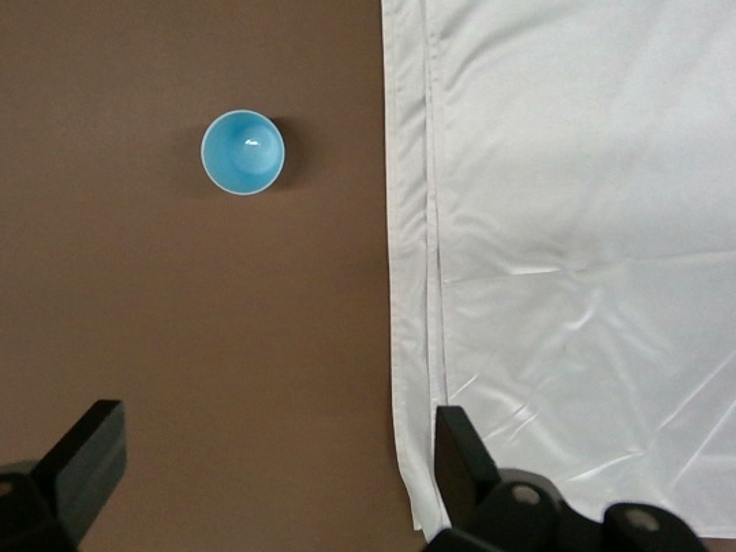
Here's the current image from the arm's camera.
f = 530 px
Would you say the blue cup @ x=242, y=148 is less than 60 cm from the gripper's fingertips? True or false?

True

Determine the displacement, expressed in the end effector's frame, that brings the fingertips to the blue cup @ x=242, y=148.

Left: 6.6 cm, then up: 11.3 cm, then forward: 40.6 cm

